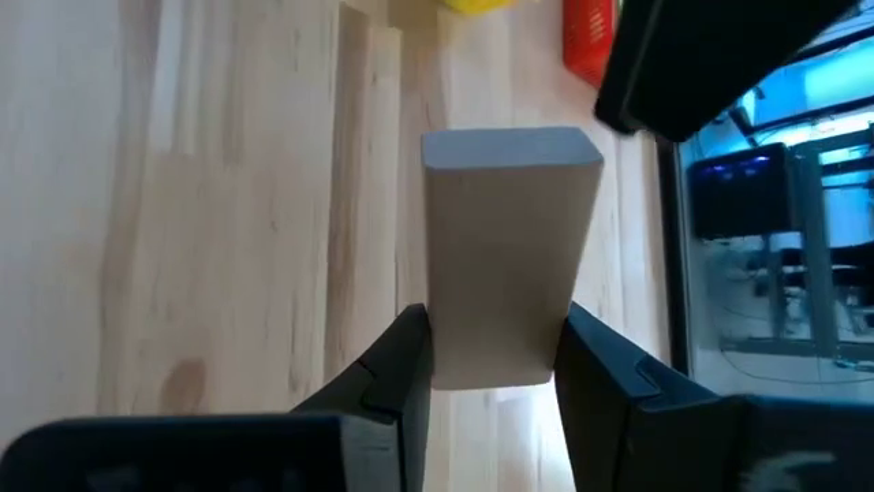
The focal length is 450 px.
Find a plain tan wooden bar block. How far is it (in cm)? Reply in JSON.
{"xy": [511, 178], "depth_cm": 7.5}
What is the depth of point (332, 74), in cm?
25.9
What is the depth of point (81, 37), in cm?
18.5
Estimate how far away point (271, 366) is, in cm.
22.2
